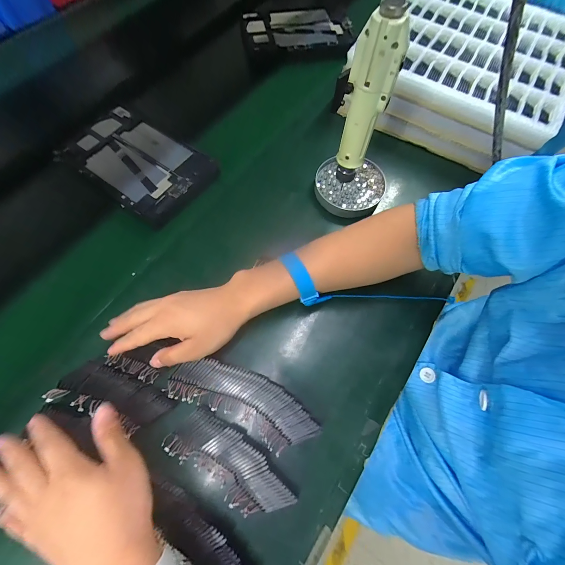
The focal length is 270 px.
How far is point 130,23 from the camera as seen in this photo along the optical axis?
77.1cm

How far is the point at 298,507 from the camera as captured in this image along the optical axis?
299mm

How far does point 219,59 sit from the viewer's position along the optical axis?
2.244 feet

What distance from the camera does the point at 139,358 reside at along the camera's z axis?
345mm

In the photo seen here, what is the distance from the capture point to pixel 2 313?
415 mm

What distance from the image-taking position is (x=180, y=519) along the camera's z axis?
0.274 meters

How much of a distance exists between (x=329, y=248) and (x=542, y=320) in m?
0.209

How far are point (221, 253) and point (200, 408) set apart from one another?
252mm

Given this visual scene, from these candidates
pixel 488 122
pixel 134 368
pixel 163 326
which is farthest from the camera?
pixel 488 122

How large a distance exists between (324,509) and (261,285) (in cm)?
25.9

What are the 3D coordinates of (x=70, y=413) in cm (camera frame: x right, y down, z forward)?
(-25.2, 15.5, 31.9)

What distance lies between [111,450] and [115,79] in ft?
3.601

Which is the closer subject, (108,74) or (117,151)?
(117,151)

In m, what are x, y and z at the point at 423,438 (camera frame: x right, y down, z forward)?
(0.181, 0.200, 0.345)

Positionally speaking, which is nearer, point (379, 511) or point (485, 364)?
point (485, 364)

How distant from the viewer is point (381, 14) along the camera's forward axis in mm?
209

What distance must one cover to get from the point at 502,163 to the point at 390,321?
21.7 cm

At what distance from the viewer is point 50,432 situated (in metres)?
0.264

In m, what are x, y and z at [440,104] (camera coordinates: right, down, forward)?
(0.239, -0.269, 0.406)

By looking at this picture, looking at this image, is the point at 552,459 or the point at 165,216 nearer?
the point at 552,459

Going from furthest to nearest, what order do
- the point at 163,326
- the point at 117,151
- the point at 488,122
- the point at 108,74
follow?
the point at 108,74, the point at 117,151, the point at 488,122, the point at 163,326

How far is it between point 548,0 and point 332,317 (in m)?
0.509

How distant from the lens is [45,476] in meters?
0.234
